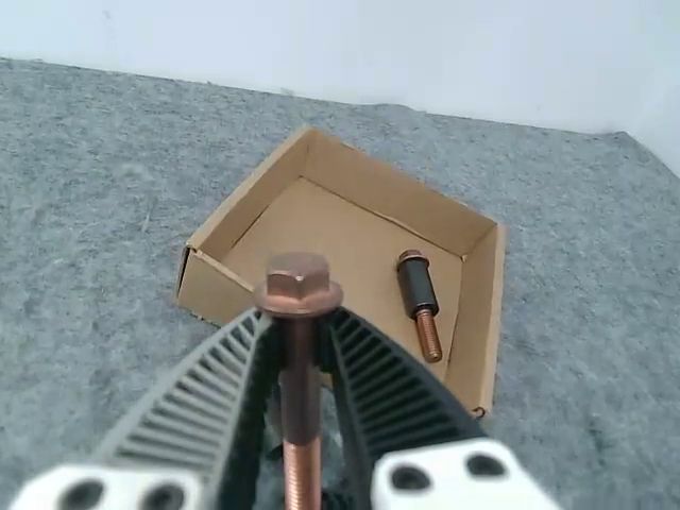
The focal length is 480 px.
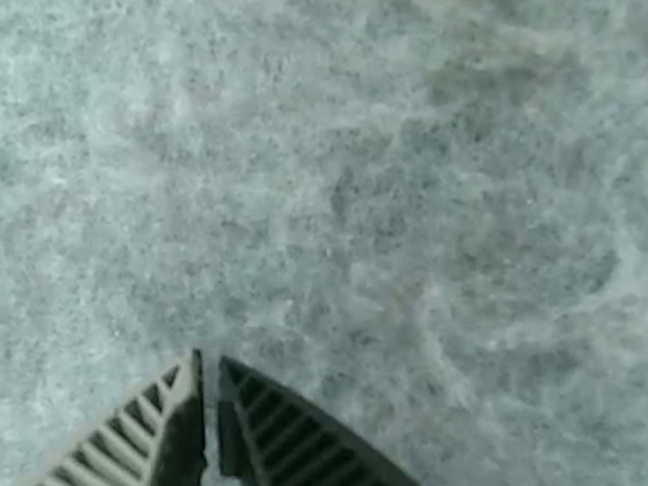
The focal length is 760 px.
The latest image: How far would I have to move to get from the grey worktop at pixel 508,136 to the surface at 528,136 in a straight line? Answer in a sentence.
A string stretched from the grey worktop at pixel 508,136 to the surface at 528,136 would measure 0.4 cm.
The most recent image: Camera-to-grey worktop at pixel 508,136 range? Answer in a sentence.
The grey worktop at pixel 508,136 is at a depth of 15.2 cm.
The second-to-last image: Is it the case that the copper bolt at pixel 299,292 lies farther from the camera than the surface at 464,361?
no
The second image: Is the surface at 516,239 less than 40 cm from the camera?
yes
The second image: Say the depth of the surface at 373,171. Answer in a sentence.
The surface at 373,171 sits 14.8 cm from the camera.
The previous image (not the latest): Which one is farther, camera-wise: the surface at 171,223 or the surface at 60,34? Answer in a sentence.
As for the surface at 171,223 and the surface at 60,34, the farther away is the surface at 60,34.
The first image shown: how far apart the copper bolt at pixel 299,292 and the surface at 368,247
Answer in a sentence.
In the real scene, the copper bolt at pixel 299,292 and the surface at 368,247 are separated by 22.0 cm, point to point.
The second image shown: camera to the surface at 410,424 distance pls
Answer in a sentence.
The distance between the lens and the surface at 410,424 is 14.4 cm.
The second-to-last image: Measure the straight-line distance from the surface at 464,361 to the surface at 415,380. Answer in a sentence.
The actual distance between the surface at 464,361 and the surface at 415,380 is close to 17.5 cm.
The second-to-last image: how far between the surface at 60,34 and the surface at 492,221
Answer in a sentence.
A string stretched from the surface at 60,34 to the surface at 492,221 would measure 34.6 cm.
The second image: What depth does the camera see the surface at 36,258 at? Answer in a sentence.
From the lens, the surface at 36,258 is about 13.9 cm away.
